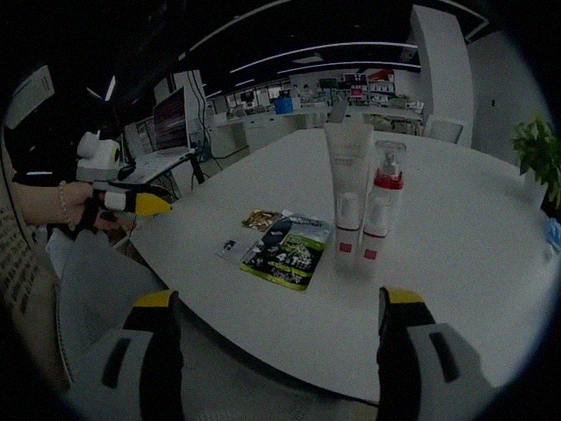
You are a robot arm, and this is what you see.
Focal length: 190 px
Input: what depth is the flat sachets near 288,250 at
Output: 0.293 meters
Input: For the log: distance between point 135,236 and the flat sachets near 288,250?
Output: 0.466 meters
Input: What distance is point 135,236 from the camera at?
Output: 0.428 meters
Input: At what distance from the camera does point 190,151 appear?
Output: 0.557 meters
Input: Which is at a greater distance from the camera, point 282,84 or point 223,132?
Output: point 282,84
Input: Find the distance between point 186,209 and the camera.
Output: 0.495 meters
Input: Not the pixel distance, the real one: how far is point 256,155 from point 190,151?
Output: 0.322 meters
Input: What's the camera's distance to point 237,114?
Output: 3.775 meters
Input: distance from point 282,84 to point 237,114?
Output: 2.305 meters
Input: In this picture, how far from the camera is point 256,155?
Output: 0.806 meters
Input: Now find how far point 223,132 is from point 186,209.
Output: 3.266 meters
